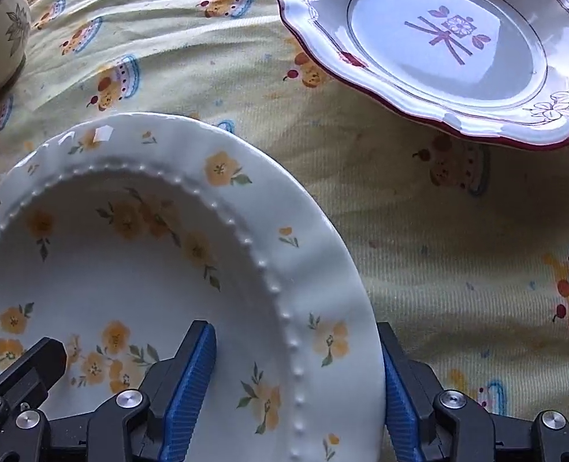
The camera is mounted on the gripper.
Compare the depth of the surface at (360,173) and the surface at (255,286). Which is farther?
the surface at (360,173)
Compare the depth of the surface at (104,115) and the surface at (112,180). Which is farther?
the surface at (104,115)
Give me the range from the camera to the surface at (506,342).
11.4 cm
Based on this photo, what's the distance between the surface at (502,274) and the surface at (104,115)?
20.9 cm
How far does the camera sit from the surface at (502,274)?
12.2 cm
